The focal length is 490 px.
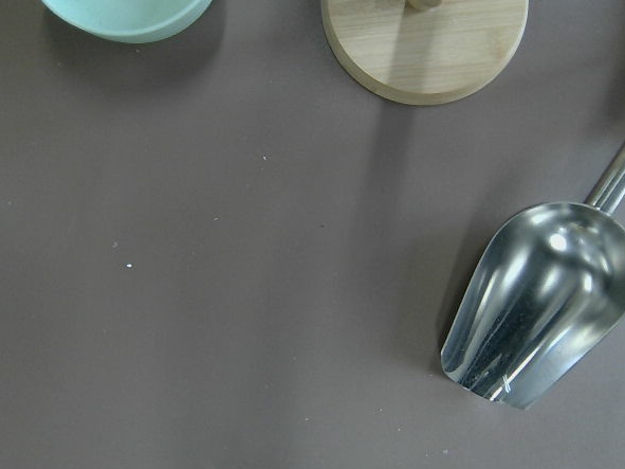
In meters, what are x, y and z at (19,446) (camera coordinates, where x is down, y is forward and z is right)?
(0.153, 0.353, -0.212)

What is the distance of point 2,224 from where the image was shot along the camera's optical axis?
1.170 ft

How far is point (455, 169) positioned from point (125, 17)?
0.267 meters

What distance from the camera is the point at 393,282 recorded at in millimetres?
355

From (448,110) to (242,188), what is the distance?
0.162m

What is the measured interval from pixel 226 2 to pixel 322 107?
10.4cm

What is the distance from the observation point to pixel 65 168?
357mm

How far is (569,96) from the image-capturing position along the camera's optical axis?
0.359m

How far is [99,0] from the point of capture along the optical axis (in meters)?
0.354

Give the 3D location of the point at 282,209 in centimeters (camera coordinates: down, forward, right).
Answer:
(-1.9, 35.6, -2.2)

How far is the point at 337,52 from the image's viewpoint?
13.85 inches

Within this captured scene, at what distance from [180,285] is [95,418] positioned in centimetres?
11.3

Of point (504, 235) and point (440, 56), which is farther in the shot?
point (440, 56)

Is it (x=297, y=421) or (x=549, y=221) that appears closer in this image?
(x=549, y=221)

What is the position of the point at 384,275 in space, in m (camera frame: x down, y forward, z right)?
(0.030, 0.355, 0.052)

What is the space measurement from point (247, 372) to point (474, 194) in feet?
0.684

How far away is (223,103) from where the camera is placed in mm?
356

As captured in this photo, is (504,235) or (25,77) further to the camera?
(25,77)

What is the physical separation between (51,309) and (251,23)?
0.835 feet

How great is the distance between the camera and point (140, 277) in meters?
0.355

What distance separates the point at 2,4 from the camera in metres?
0.361
